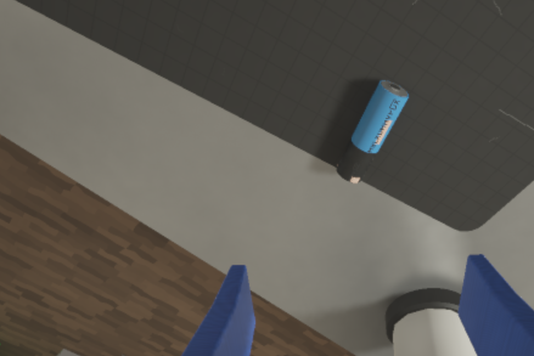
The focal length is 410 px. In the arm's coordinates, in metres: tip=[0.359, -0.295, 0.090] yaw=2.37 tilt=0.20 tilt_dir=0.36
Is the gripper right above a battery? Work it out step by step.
Battery: at (371, 130)
Going straight down, the gripper lands at: (354, 65)
Gap right in the picture ≈ 0.012 m
Gap up in the picture ≈ -0.035 m
Picture right, in the arm's axes = (cos(yaw), sin(yaw)) = (cos(2.37), sin(2.37)) = (-0.717, 0.697)
Picture up, in the arm's axes = (-sin(yaw), cos(yaw)) = (-0.697, -0.717)
Move = gap right × picture right + gap up × picture up = 0.012 × (-0.717, 0.697) + (-0.035) × (-0.697, -0.717) = (0.016, 0.033) m
Target = tip + move = (0.359, -0.295) + (0.016, 0.033) = (0.375, -0.262) m
Distance to move = √(0.016² + 0.033²) = 0.037 m
Lined up (within 0.02 m)? 0.037 ≥ 0.02, so no
